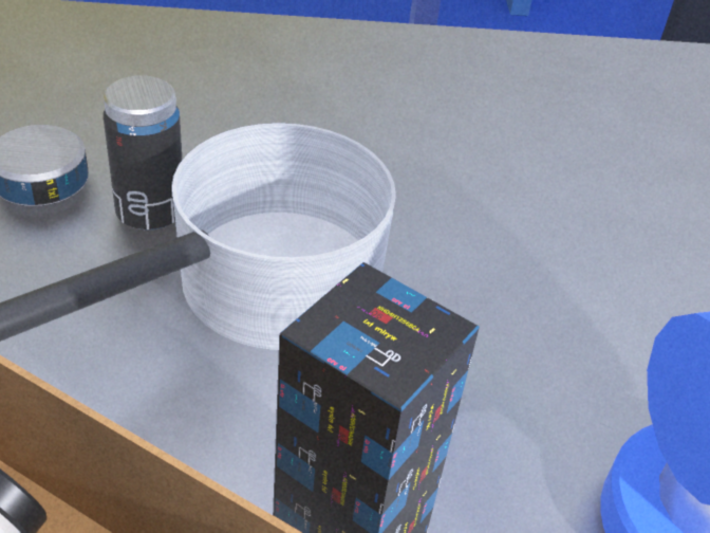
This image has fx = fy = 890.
- does the camera sit more than 49 inches from the pot at <248, 212>
(yes/no)
- No.
- the camera and the can at <37, 165> less than 46 inches apart? (yes/no)
- Yes.
- How much is the distance from the jar at <143, 149> to the can at <37, 165> (inches)? Spell it out.
- Five inches.
- What is the distance between the camera and the jar at <143, 149> (inches)? Spell it out.
- Twenty-eight inches.
- I want to know how far point <318, 71> is from the camera. Measure in inches. Spell it out.
- Thirty-nine inches.
- whats closer to the camera point <222, 226> or point <286, 425>
- Point <286, 425>.
- Need the camera-distance difference: point <67, 176> minus point <194, 238>. Measure in inches. Spell it out.
- Six inches.
- distance from camera to point <503, 163> (inches)? Spell it out.
- Thirty-five inches.
